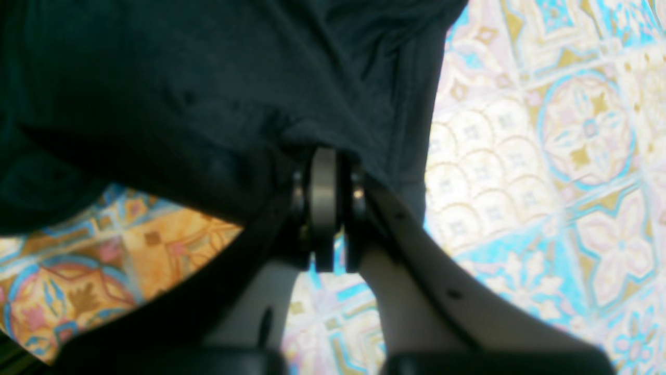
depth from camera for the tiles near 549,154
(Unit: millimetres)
197 mm
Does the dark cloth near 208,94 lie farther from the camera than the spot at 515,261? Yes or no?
no
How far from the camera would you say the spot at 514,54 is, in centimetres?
19.5 cm
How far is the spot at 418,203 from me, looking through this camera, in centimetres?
17.8 cm
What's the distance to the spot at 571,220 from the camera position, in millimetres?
198 mm
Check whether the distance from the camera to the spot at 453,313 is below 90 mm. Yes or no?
yes
